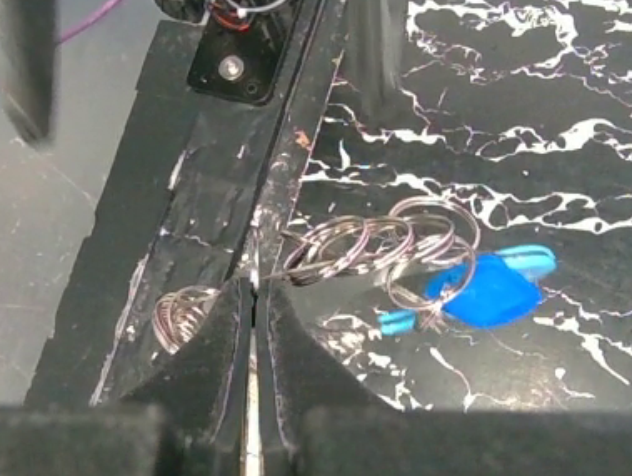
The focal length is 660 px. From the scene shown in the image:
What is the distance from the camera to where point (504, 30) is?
477 millimetres

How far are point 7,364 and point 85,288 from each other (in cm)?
8.4

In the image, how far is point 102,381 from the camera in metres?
0.47

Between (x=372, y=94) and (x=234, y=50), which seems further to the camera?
(x=234, y=50)

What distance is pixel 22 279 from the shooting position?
495 millimetres

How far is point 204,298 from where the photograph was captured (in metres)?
0.47

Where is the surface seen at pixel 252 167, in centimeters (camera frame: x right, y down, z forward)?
(-4.8, -5.3, 49.0)

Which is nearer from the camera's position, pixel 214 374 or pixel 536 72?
pixel 214 374

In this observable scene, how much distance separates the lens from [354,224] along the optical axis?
463 millimetres

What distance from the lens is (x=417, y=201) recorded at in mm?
460

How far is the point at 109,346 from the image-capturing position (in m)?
0.47

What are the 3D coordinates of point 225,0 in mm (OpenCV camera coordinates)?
(-71, -186, 503)

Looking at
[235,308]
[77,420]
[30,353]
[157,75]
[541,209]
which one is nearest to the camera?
[77,420]

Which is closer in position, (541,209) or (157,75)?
(541,209)

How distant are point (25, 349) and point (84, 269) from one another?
74 millimetres

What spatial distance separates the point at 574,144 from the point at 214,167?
10.03 inches

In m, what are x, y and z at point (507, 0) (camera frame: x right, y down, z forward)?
(0.140, -0.173, 0.482)

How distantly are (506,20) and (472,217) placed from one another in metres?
0.15

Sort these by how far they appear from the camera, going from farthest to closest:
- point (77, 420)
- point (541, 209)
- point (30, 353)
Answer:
1. point (30, 353)
2. point (541, 209)
3. point (77, 420)

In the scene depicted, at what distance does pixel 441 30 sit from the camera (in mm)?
485

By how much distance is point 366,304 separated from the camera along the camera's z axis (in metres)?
0.45

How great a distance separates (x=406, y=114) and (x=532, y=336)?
0.17 meters

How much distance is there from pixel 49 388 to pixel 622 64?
467 mm
